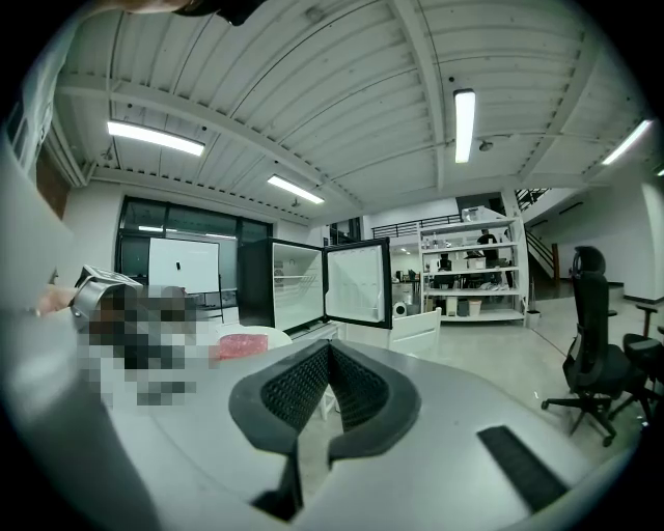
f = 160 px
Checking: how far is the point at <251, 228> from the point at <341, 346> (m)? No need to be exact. 4.6m
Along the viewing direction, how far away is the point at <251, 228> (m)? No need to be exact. 4.1m
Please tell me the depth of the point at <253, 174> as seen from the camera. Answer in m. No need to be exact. 2.5m
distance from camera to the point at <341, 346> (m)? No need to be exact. 0.1m
